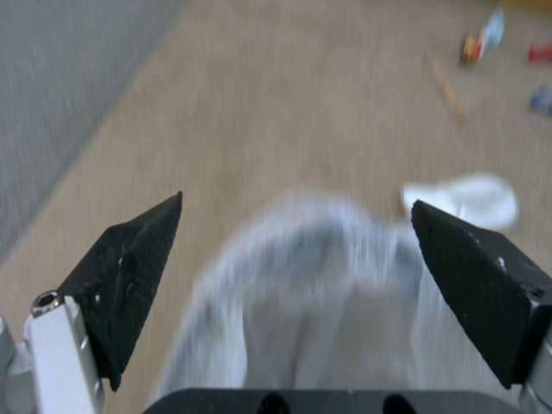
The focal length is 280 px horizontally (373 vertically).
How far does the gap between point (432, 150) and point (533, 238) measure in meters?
0.232

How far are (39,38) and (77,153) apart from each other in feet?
1.281

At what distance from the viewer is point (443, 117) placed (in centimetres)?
73.0

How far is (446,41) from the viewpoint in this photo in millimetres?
944

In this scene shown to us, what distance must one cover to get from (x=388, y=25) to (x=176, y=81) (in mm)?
725

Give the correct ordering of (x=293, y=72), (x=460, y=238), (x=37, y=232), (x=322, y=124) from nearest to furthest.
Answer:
1. (x=460, y=238)
2. (x=37, y=232)
3. (x=322, y=124)
4. (x=293, y=72)

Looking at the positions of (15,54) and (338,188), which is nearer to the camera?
(338,188)

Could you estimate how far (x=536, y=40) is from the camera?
1011 millimetres

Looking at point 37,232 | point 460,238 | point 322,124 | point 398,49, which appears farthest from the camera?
point 398,49

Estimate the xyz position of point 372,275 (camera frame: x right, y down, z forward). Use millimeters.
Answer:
(67, 35, 201)

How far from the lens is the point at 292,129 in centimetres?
65.1

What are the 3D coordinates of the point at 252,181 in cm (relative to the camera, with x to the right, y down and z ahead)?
(-5.3, -4.4, 56.5)

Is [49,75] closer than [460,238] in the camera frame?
No

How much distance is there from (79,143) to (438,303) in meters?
0.674

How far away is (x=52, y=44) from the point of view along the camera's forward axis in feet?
2.410

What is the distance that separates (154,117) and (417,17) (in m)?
0.947

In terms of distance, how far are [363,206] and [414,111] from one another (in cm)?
31.4

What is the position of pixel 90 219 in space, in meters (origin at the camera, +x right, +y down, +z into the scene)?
(-0.331, 0.012, 0.487)

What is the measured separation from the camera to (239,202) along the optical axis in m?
0.538

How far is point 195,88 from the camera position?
0.690 m

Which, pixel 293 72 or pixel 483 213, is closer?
pixel 483 213

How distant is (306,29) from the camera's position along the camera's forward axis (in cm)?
89.1

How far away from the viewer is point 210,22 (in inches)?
33.72
